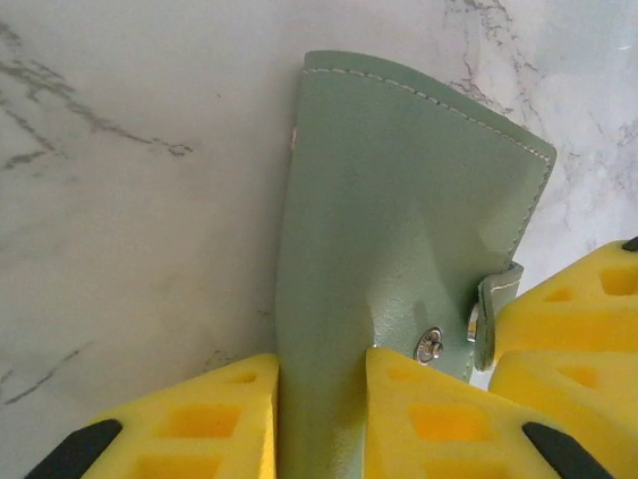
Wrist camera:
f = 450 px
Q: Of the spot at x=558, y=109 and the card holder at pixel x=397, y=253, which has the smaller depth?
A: the card holder at pixel x=397, y=253
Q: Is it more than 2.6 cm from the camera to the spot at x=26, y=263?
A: yes
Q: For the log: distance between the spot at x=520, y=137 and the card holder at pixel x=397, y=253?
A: 4 cm
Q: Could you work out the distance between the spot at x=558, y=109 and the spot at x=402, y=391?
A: 14 cm
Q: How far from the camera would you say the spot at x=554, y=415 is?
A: 8 cm
